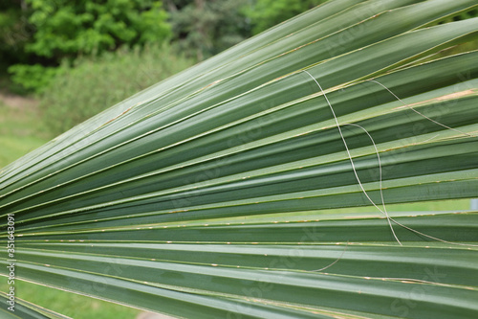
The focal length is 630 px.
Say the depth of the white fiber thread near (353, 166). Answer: 63.7 cm
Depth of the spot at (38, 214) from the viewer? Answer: 69.0 cm
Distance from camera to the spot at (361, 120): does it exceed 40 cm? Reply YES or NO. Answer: YES
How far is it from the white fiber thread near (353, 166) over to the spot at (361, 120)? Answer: 4.8 cm
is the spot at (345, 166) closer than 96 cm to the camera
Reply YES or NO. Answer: YES
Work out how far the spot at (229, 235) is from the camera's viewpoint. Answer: 65.2 cm
